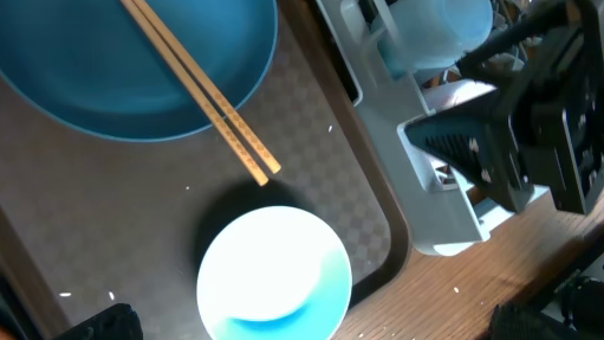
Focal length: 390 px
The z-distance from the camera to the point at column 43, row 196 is 293 millimeters.
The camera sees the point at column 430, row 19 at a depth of 289 millimeters.
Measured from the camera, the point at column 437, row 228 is 341 millimeters away.
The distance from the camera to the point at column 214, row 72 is 334 millimeters.
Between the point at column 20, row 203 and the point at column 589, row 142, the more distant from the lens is the point at column 20, row 203.
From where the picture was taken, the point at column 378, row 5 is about 282 millimeters away.
